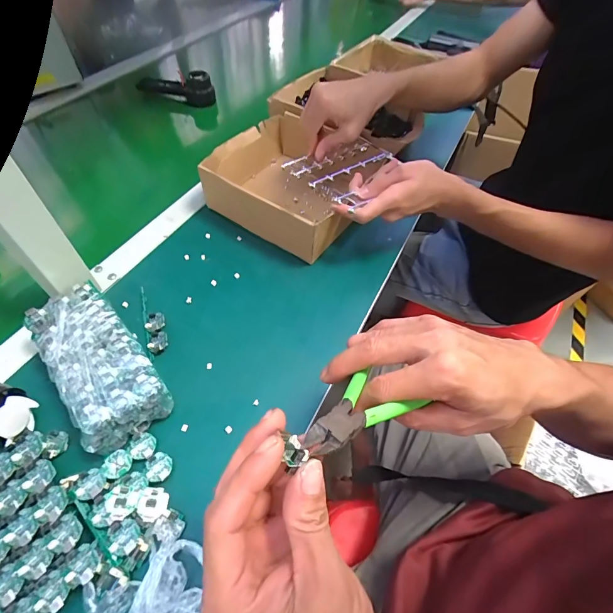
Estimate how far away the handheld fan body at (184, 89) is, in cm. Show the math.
Edges: (137, 89), (210, 79)
Actual span ≈ 15.7 cm
Span in pixels = √((210 - 137)² + (89 - 79)²) = 74 px
Focal length ≈ 350 px
Depth = focal length · actual span / span in pixels = 350 · 15.7 / 74 = 74.3 cm
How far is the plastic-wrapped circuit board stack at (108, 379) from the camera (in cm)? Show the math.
Edges: (51, 298), (121, 446)
Actual span ≈ 16.7 cm
Span in pixels = √((121 - 51)² + (446 - 298)²) = 164 px
Depth = focal length · actual span / span in pixels = 350 · 16.7 / 164 = 35.6 cm
